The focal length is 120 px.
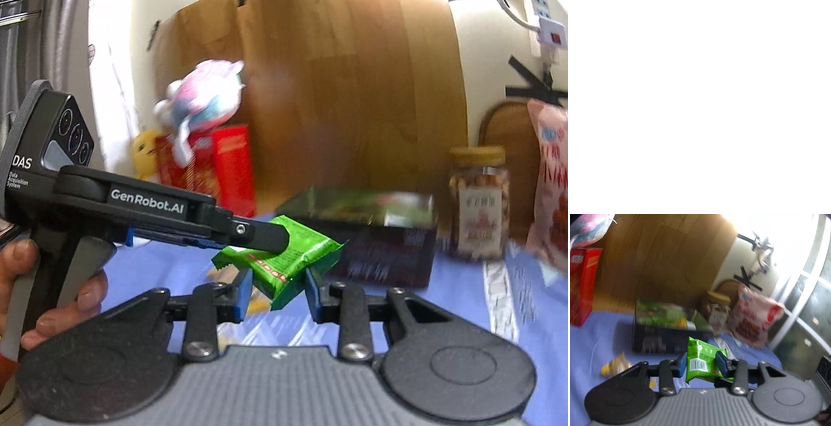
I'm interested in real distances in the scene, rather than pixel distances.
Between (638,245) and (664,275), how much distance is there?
0.14m

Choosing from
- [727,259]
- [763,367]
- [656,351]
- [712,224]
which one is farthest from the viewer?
[727,259]

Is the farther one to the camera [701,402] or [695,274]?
[695,274]

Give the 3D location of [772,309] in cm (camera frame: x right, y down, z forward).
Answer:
(29.8, -7.2, 46.4)

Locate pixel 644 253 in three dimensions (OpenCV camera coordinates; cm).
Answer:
(-17.4, -21.4, 27.8)

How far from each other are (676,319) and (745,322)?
0.925 ft

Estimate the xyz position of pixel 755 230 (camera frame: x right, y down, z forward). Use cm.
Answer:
(22.1, -40.4, 35.5)

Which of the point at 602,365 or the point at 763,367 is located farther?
the point at 602,365

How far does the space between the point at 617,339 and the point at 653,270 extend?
227 mm

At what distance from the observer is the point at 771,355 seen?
1.694 ft

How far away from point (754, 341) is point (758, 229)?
0.51 metres

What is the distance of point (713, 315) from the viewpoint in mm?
407

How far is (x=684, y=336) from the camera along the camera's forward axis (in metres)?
0.28

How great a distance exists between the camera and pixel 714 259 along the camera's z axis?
388 millimetres

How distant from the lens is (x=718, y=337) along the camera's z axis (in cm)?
46.3

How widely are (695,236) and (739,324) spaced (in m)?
0.38

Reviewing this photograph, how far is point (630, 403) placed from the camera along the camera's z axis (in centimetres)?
4.4

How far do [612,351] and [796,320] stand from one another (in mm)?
770

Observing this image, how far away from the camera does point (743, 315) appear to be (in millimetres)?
488

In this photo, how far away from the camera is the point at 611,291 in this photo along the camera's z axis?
294 millimetres

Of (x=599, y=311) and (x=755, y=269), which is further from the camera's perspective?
(x=755, y=269)

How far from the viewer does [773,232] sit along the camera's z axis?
0.38 m

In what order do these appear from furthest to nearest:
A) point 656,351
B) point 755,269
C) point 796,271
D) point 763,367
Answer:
1. point 796,271
2. point 755,269
3. point 656,351
4. point 763,367
